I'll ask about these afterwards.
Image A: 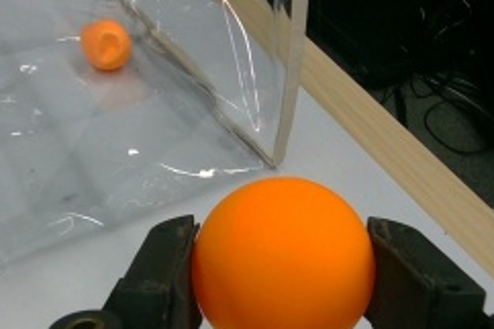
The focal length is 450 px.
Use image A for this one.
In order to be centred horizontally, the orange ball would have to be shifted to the right.
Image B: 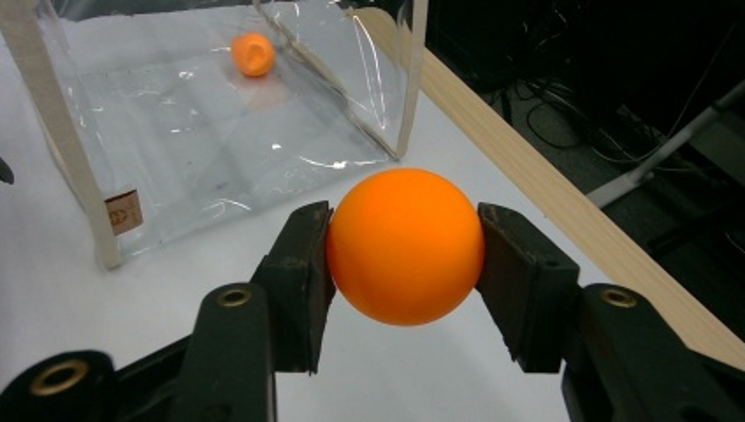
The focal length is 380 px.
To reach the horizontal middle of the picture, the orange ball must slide right.
